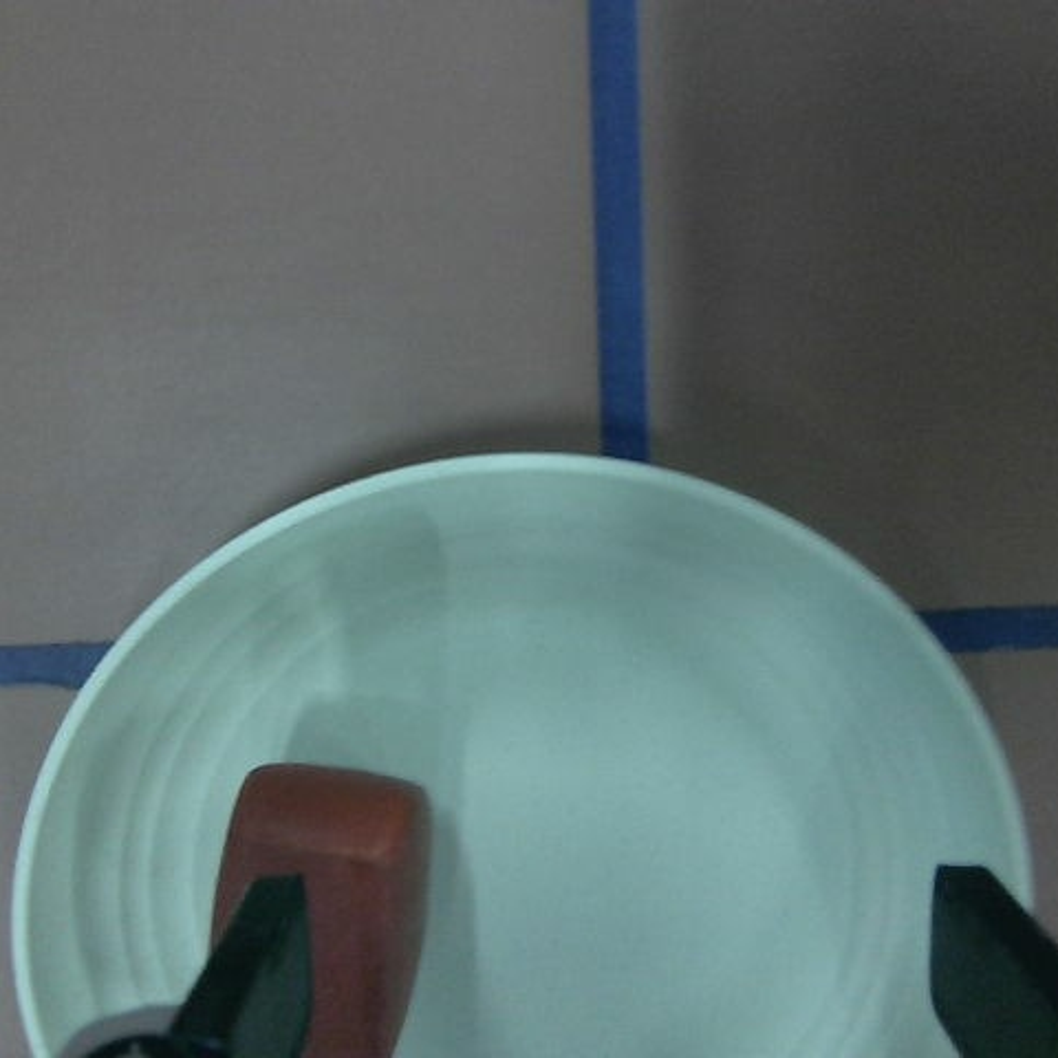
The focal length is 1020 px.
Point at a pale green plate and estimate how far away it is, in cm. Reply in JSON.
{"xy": [699, 759], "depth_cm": 21.8}
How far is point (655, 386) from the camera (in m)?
0.21
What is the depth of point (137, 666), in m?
0.19
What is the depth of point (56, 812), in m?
0.19
